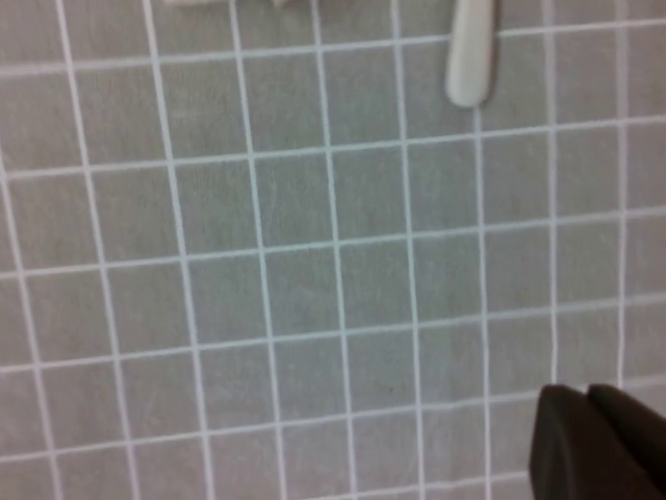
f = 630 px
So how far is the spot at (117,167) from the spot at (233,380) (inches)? 5 inches.
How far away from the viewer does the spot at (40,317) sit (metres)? 0.35 metres.
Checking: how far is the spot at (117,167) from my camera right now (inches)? 13 inches.
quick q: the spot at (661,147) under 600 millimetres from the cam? Yes.
